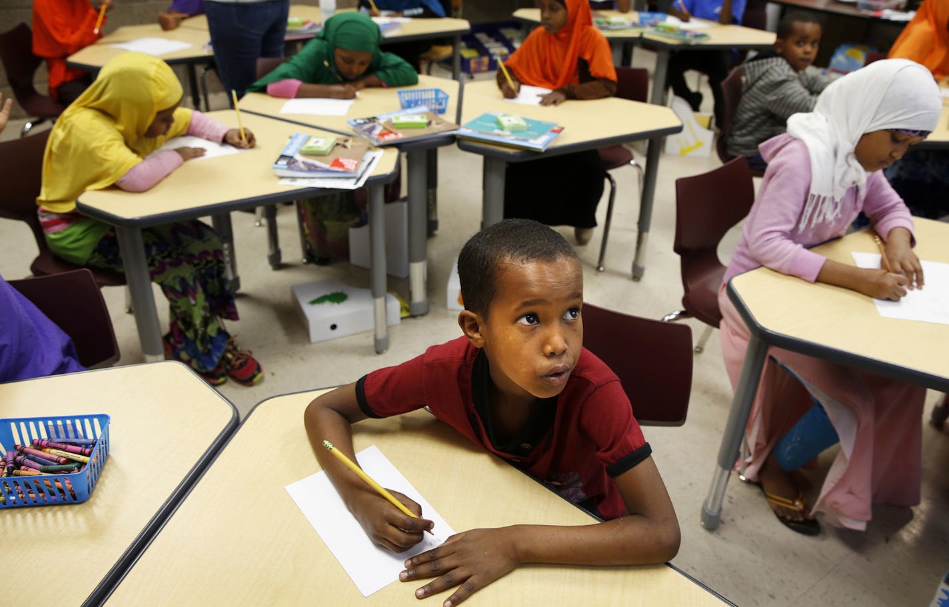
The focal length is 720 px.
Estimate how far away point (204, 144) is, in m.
2.543
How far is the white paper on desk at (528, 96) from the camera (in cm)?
332.8
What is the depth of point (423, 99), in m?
3.059
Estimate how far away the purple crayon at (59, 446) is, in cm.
116.9
